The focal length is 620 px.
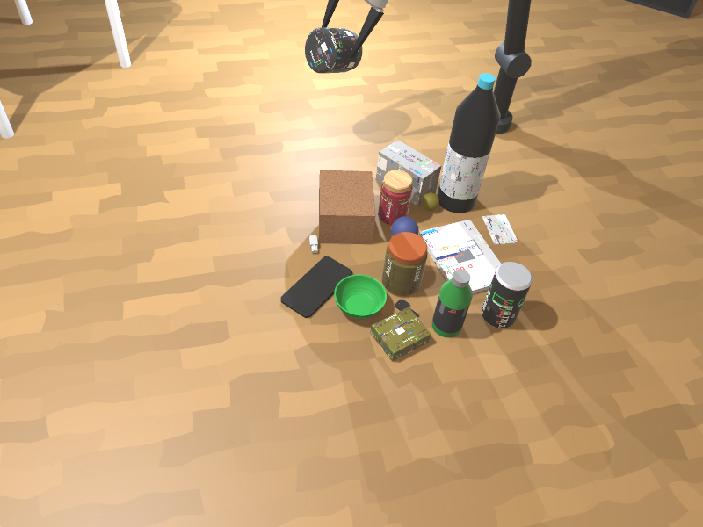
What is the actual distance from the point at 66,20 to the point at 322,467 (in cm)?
154.8

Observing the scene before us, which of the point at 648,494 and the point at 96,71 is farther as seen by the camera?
the point at 96,71

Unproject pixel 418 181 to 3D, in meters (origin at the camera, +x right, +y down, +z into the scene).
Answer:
(0.144, -0.176, 1.323)

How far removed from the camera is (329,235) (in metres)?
1.261

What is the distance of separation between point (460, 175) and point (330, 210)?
285mm

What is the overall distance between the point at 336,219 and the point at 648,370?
64.5 cm

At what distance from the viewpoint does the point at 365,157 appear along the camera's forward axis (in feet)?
4.831

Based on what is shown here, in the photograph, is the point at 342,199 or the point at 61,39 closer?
the point at 342,199

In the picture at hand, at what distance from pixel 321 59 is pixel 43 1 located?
1125 mm

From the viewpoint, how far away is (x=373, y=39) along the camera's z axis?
184.6 cm

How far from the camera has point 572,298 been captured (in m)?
1.222

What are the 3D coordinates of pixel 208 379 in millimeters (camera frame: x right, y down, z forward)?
(-243, 197, 1052)

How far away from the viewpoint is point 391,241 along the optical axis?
45.09 inches

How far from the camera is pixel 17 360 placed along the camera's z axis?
1.053 m

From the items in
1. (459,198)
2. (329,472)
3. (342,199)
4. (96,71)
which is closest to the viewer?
(329,472)

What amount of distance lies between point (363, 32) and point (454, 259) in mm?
491

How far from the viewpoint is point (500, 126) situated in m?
1.548

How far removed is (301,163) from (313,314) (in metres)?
0.439

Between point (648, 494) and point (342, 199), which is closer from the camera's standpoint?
point (648, 494)

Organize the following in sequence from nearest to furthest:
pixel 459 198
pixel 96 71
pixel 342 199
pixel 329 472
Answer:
pixel 329 472 < pixel 342 199 < pixel 459 198 < pixel 96 71

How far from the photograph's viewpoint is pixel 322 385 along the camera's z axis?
105.8cm

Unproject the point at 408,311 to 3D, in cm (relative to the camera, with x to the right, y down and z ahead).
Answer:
(10.5, 8.8, 114.0)

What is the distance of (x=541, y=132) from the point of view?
158.5 centimetres
